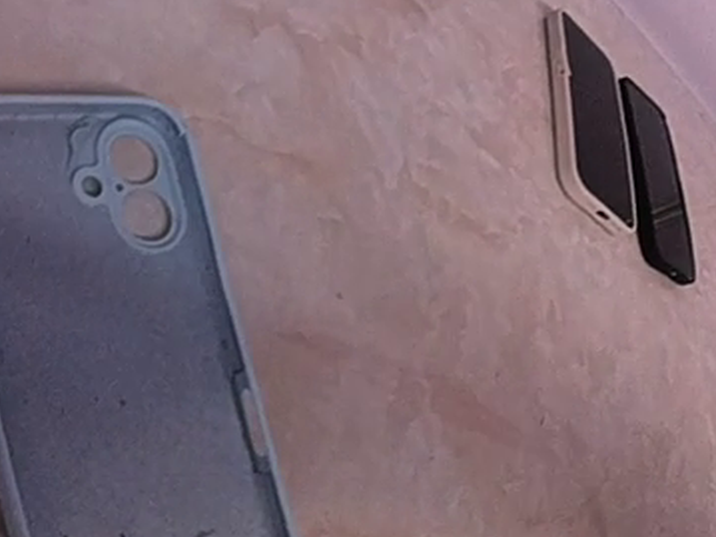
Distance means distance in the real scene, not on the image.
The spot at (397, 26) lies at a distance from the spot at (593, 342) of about 7.5 inches.
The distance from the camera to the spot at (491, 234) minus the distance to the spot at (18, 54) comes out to 5.5 inches.
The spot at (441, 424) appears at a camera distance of 10.3 inches.
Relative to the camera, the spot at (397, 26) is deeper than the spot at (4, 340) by 6.2 inches.
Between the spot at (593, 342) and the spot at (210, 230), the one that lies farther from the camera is the spot at (593, 342).
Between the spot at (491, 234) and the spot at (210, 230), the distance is 6.1 inches.
